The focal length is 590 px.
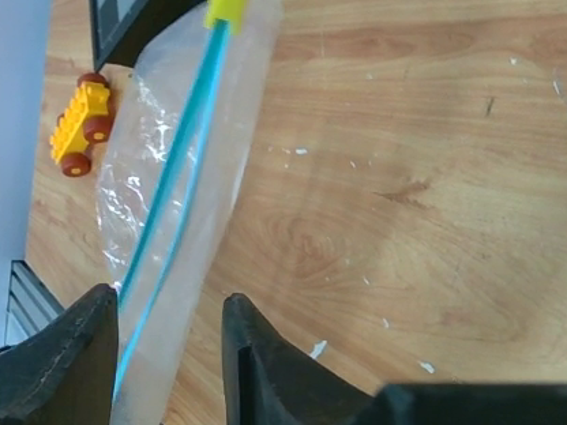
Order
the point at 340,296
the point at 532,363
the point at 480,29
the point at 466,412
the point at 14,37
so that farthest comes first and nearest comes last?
the point at 14,37 > the point at 340,296 > the point at 480,29 > the point at 532,363 > the point at 466,412

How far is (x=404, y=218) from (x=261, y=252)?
0.332 feet

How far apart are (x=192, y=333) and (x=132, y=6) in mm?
231

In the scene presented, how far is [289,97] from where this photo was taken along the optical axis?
1.051ft

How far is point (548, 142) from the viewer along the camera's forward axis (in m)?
0.21

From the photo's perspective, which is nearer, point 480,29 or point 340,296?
point 480,29

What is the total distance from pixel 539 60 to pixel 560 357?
10.0cm

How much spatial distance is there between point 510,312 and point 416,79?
101 millimetres

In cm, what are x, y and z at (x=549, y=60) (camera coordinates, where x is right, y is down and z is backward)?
(8.8, -5.1, -21.4)

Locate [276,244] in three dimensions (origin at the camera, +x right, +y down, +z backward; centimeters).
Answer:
(-0.5, 1.8, -32.3)

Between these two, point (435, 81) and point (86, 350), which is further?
point (435, 81)

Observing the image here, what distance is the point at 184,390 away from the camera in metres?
0.39

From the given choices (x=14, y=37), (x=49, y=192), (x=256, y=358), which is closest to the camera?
(x=256, y=358)

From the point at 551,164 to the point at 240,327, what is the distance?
0.473ft

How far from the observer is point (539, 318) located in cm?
21.0

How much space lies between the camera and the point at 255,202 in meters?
0.34

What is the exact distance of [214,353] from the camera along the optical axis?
14.35 inches

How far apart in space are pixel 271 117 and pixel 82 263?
1.030 ft

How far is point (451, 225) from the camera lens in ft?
0.78

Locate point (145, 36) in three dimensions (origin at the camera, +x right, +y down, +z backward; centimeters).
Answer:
(-10.2, -12.9, -42.1)

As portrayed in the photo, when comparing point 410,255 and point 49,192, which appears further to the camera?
point 49,192

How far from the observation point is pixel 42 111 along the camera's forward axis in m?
0.70

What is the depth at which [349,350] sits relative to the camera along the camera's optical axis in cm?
27.5
